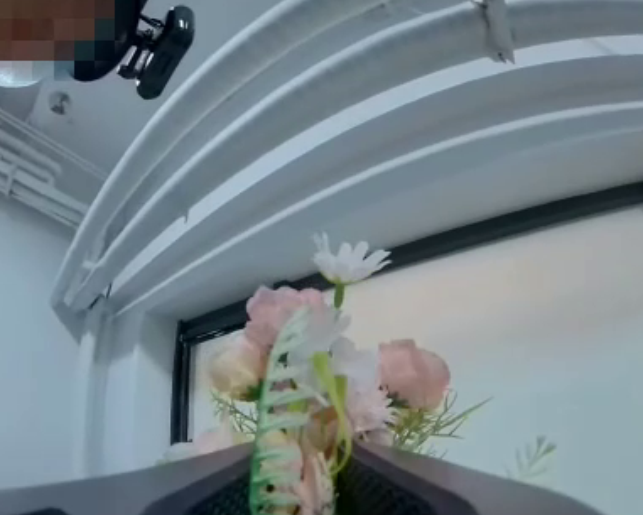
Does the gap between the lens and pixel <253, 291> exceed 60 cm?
Yep.
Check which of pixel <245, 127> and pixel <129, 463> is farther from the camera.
pixel <129, 463>
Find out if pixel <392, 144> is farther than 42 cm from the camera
Yep.
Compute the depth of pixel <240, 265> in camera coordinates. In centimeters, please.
112.6
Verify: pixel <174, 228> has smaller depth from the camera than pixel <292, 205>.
Nope.
